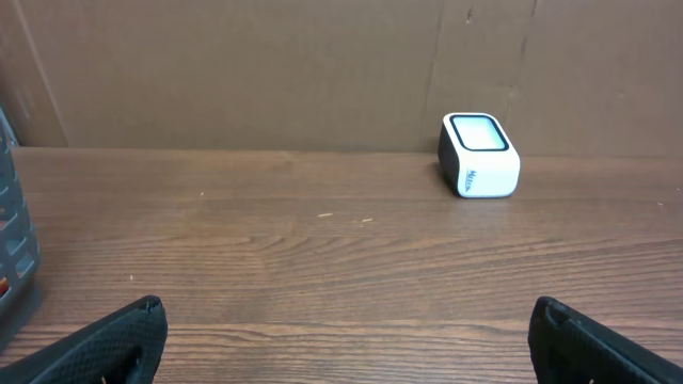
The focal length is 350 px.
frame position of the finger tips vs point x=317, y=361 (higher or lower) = higher
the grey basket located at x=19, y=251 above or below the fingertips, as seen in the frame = above
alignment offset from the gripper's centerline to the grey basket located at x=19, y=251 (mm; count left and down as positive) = +247, +83
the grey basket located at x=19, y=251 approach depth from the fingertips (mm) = 145
